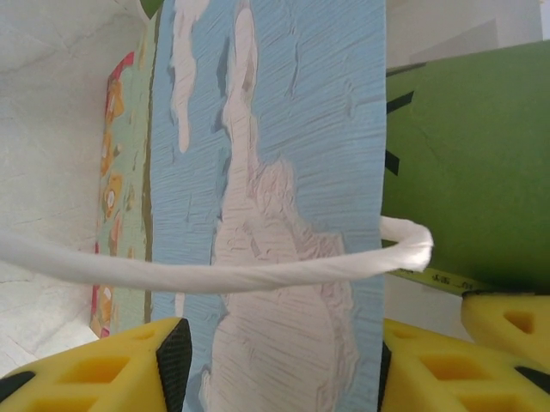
Getting the TCP in line with the white handle located at (315, 274) takes 0 inches to the right and 1 inch up.
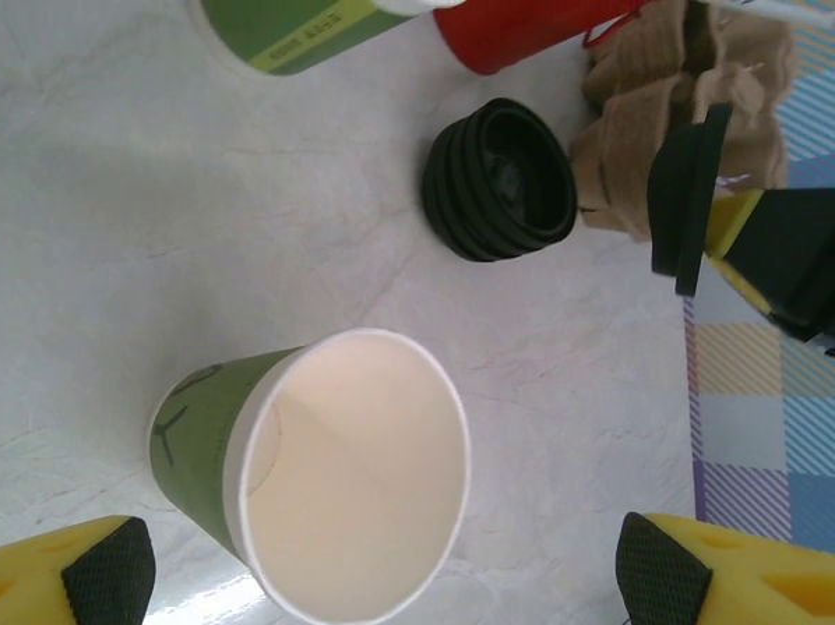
Getting the TCP in line with the red cup takes 3 inches to the right and 4 inches up.
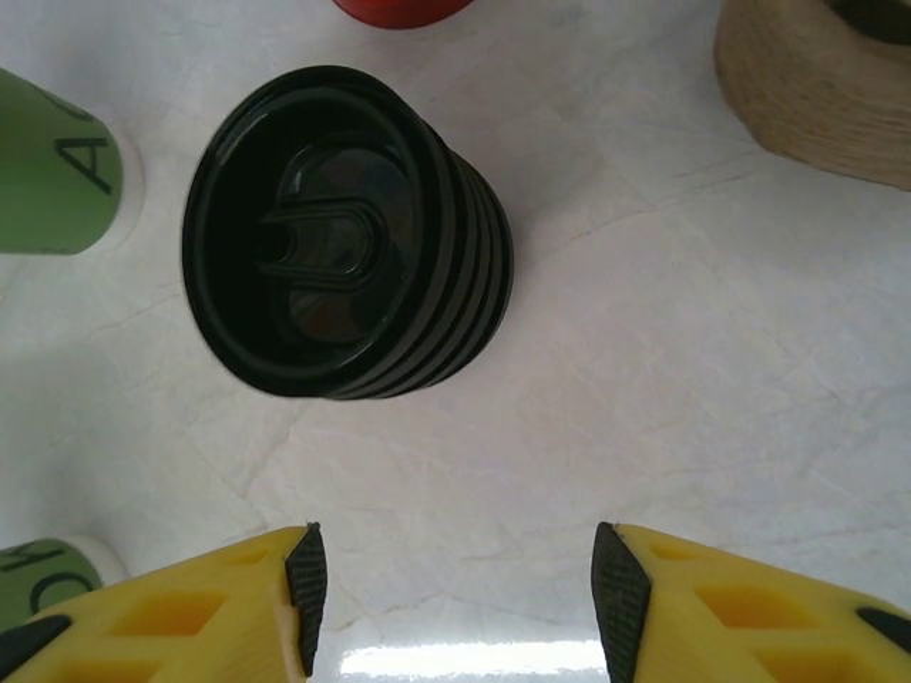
Getting the TCP in line with the cup located at (71, 174) takes 6 inches to the left and 1 inch up.
